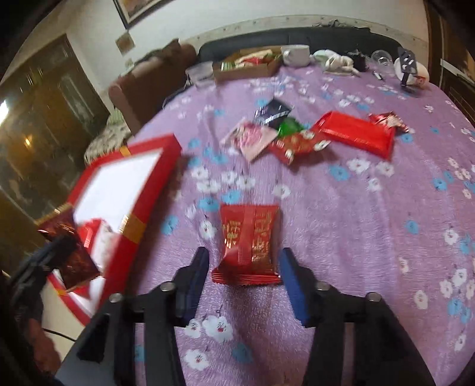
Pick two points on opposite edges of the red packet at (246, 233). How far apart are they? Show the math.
Real size ≈ 6.4 cm
Edges: (246, 205), (246, 285)
Apparent size = 285 - 205 = 80 px
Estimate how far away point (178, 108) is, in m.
0.376
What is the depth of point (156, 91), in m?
1.114
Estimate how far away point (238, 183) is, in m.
0.197
